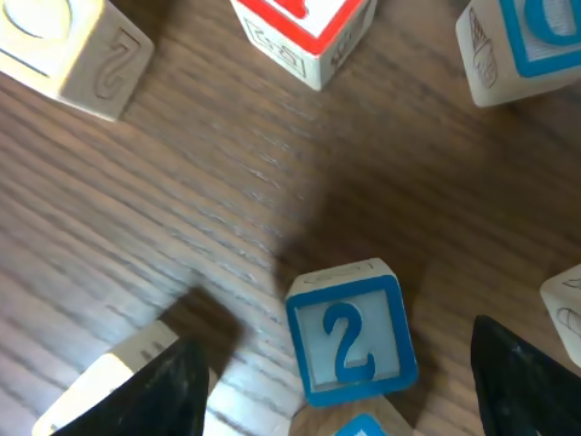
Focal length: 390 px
distance gripper fingertips→the block seen at [357, 363]? Answer in m.
Answer: 0.010 meters
relative position of the cube seen at [534, 42] wrt fingertips in gripper coords
(1) 0.052 meters right, 0.070 meters down, 0.037 meters forward
(2) 0.052 meters right, 0.070 meters up, 0.037 meters forward
(3) 0.052 meters left, 0.070 meters down, 0.037 meters forward
(4) 0.052 meters left, 0.070 meters up, 0.037 meters forward
Answer: (2) 0.052 meters right, 0.070 meters up, 0.037 meters forward
